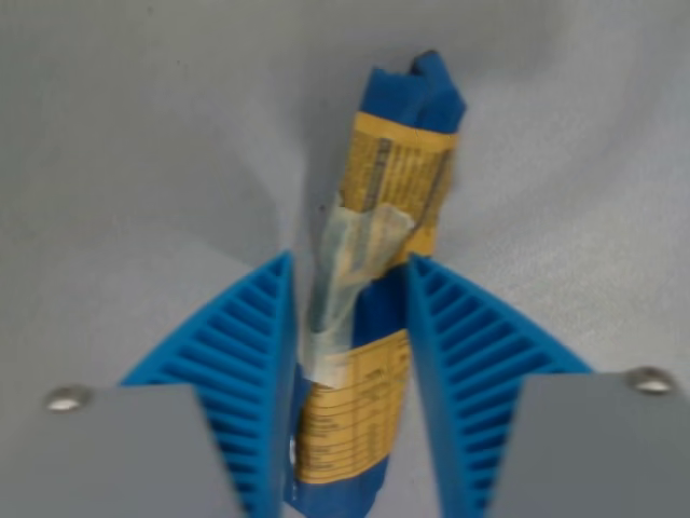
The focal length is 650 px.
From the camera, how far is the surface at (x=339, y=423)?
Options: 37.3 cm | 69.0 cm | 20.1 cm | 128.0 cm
20.1 cm
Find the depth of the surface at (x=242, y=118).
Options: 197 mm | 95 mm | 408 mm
197 mm
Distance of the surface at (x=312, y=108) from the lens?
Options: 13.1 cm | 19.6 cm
19.6 cm
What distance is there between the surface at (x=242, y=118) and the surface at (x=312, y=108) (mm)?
21 mm.
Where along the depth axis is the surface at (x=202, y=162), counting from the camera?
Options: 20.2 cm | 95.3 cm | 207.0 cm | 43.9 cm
20.2 cm
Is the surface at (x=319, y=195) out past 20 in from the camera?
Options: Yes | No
No
